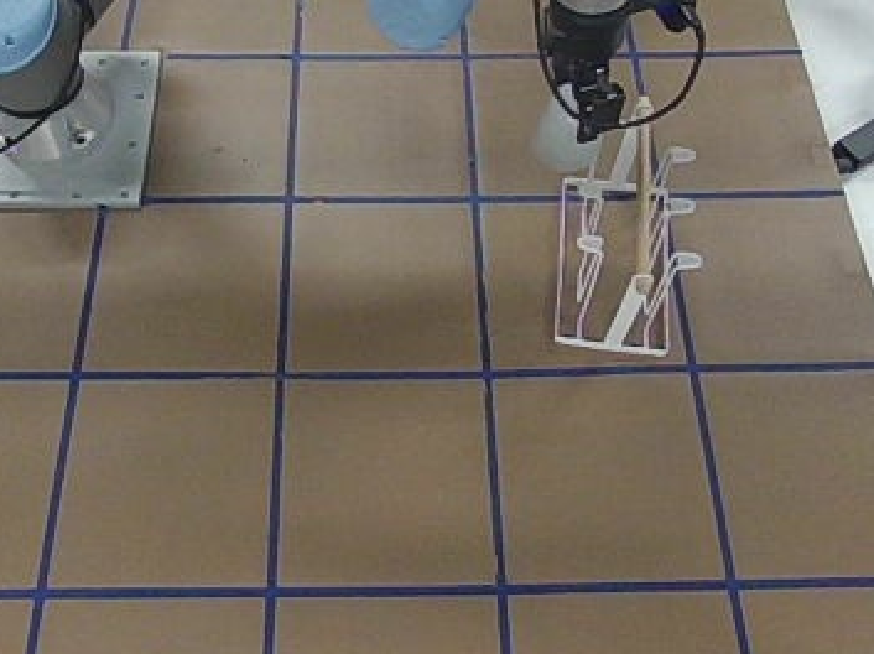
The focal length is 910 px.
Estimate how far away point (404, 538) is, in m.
0.973
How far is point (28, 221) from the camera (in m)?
1.170
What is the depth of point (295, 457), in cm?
101.7
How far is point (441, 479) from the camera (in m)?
1.002
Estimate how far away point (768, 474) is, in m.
1.002
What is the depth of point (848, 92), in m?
1.359
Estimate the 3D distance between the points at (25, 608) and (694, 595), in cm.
68.8
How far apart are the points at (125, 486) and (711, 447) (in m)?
0.651
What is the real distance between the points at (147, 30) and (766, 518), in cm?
102.0
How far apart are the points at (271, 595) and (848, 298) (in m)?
0.760
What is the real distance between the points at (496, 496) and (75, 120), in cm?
68.9
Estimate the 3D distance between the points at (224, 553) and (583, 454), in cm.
40.4
